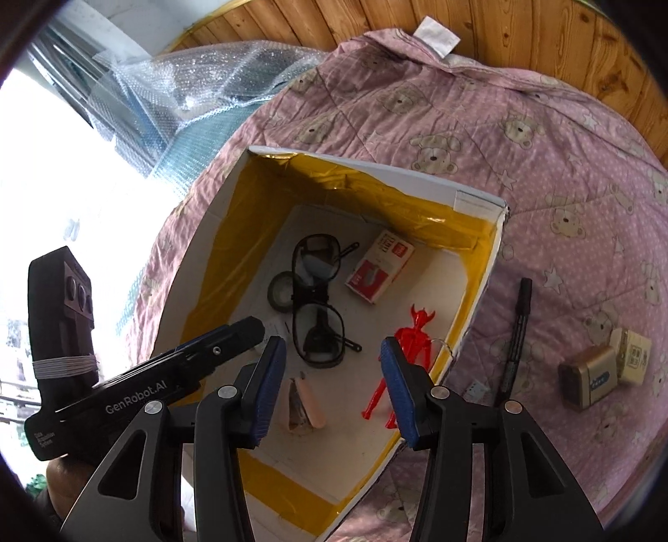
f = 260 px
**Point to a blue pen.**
no blue pen in view

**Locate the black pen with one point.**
(517, 334)

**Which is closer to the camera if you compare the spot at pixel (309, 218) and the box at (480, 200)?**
the box at (480, 200)

